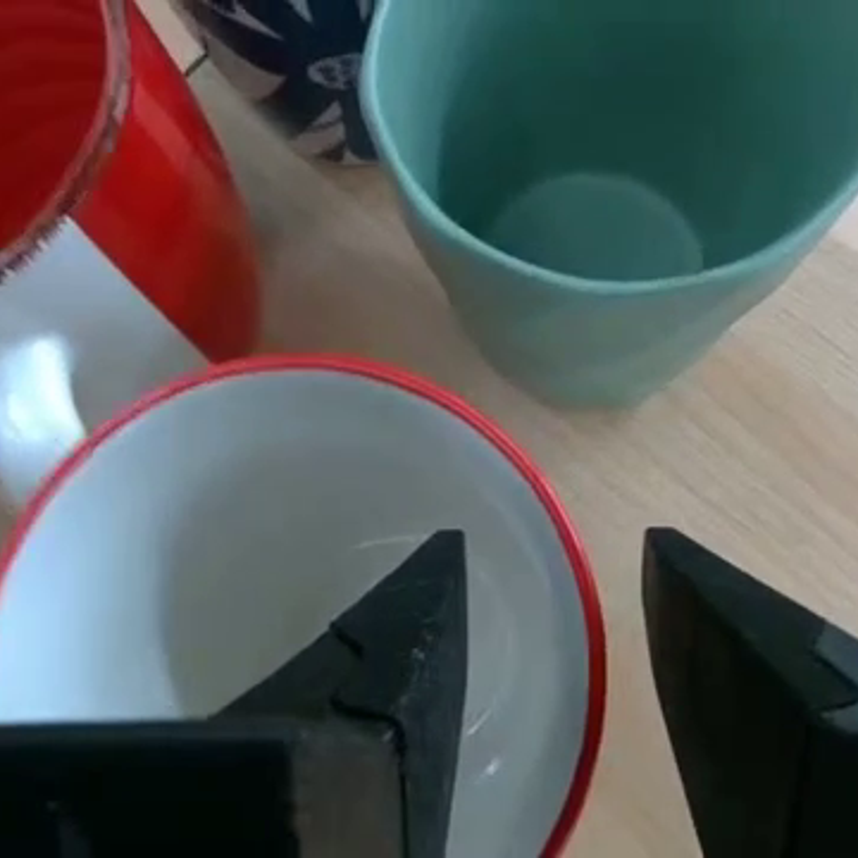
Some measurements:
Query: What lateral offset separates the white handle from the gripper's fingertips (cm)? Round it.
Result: The off-center distance of the white handle from the gripper centerline is 9 centimeters to the left.
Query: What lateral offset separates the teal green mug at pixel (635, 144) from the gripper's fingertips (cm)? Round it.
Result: The off-center distance of the teal green mug at pixel (635, 144) from the gripper centerline is 3 centimeters to the right.
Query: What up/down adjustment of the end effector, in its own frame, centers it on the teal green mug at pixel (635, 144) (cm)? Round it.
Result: The up/down offset of the teal green mug at pixel (635, 144) from the tool axis, in gripper coordinates, is 6 centimeters up.
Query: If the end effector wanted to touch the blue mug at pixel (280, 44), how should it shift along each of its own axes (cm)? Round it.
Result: Measured from the fingertips in the gripper frame, the blue mug at pixel (280, 44) lies 6 centimeters to the left, 8 centimeters up and 10 centimeters forward.
